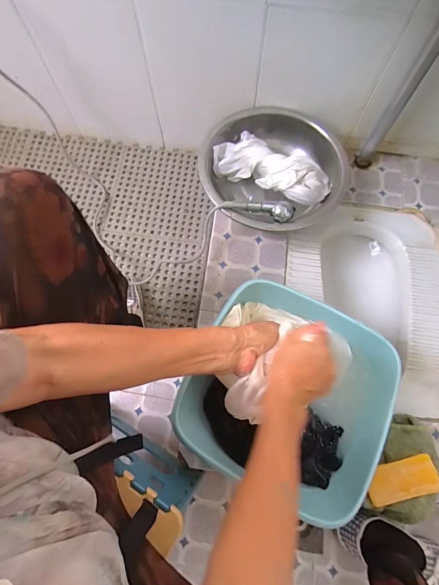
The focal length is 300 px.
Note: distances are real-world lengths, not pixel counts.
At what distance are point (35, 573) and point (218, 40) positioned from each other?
39.86 inches

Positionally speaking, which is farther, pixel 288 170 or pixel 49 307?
pixel 288 170

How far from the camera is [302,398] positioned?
0.370m

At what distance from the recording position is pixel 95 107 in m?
1.062

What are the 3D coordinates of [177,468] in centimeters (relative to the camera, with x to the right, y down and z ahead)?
(-8.0, 33.4, 56.7)

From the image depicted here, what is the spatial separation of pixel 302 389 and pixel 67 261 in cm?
31.7

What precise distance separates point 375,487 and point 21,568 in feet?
1.817

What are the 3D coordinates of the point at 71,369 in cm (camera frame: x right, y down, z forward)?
(-15.3, 8.0, 31.0)

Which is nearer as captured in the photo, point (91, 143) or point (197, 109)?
point (91, 143)

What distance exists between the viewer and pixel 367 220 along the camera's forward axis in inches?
29.40

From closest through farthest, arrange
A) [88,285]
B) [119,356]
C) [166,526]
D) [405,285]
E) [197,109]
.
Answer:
1. [119,356]
2. [88,285]
3. [166,526]
4. [405,285]
5. [197,109]

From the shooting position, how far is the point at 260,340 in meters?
0.403

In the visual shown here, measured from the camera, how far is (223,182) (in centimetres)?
71.0

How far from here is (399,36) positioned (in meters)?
0.543

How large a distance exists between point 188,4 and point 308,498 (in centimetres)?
95.5

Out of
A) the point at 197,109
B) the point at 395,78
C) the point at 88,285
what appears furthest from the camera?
the point at 197,109

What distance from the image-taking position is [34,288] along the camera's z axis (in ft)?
1.077

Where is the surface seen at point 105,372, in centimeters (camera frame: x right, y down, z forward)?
(-12.4, 8.7, 32.5)

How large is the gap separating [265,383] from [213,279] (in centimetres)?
31.1

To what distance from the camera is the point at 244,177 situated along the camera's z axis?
26.86 inches

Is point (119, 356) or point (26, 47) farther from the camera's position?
point (26, 47)

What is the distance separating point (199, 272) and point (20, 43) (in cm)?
70.2

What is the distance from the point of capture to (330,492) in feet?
1.559
